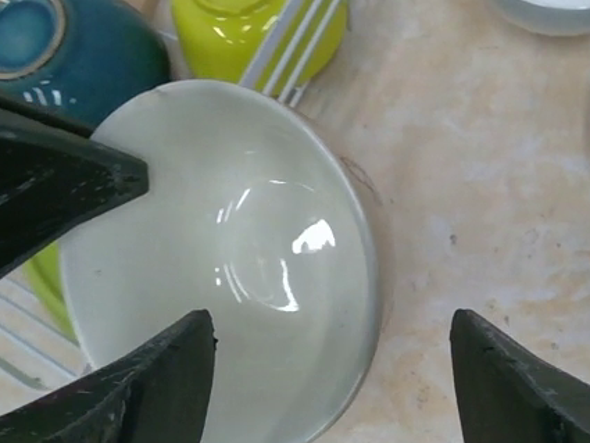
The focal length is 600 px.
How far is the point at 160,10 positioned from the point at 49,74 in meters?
0.137

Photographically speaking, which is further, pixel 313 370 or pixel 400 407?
pixel 400 407

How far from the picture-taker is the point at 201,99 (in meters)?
0.185

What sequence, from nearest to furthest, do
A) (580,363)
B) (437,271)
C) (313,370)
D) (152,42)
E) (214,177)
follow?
1. (313,370)
2. (214,177)
3. (580,363)
4. (437,271)
5. (152,42)

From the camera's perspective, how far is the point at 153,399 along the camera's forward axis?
10.0 cm

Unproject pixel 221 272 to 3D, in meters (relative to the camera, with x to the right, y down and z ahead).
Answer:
(-0.028, 0.020, 0.233)

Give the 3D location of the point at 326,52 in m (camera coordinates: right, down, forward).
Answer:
(0.021, -0.104, 0.373)

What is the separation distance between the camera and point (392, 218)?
367mm

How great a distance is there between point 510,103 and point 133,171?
10.02 inches

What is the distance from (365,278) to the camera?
0.158 m

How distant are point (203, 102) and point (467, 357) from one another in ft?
0.361

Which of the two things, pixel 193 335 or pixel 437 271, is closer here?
pixel 193 335

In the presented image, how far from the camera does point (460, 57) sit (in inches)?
15.11

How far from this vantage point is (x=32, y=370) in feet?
1.325

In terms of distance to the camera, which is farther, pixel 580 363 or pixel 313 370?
pixel 580 363

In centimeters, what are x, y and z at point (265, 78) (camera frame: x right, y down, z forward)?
(-1.5, -7.9, 33.9)

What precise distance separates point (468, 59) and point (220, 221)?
0.760 ft

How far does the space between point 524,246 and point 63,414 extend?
306 mm

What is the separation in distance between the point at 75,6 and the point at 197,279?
0.212m

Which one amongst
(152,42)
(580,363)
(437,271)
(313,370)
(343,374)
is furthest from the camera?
(152,42)

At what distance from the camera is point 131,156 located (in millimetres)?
206

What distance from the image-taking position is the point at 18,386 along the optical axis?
40.2 centimetres

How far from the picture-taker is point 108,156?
19.5 centimetres
